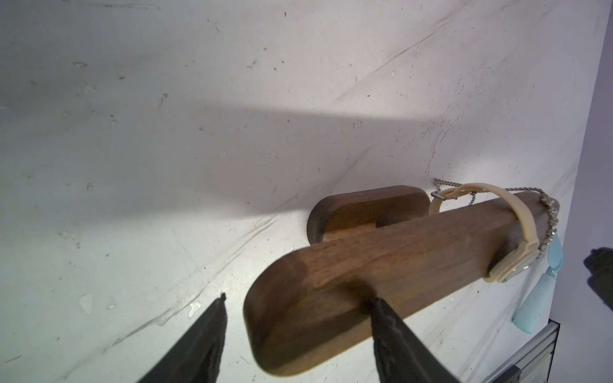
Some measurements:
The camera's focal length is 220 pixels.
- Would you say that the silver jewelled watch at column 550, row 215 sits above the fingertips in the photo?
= Yes
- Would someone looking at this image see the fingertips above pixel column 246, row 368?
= Yes
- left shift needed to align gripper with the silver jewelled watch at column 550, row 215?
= No
